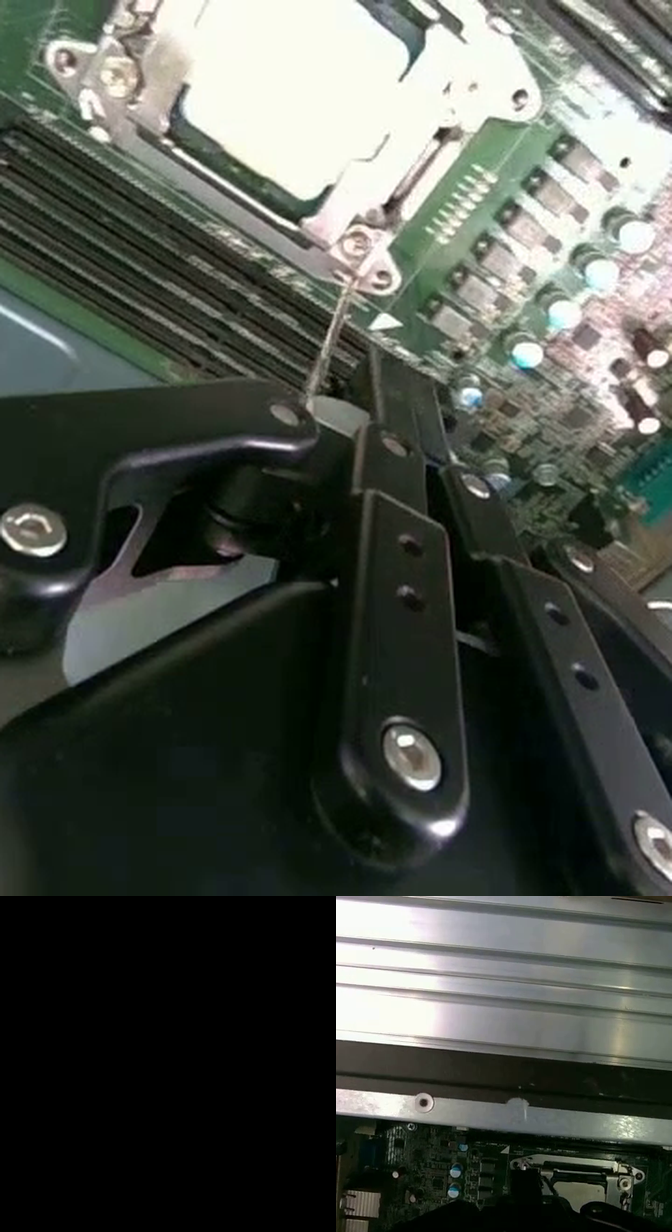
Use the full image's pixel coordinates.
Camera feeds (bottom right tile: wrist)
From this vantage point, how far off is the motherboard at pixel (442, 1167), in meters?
0.22 m

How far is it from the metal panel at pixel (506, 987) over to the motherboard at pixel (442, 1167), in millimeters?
154 mm

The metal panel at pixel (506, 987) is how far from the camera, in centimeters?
24 cm

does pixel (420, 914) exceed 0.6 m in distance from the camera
no

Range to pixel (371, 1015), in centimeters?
24 cm

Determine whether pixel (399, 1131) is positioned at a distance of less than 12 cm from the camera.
no

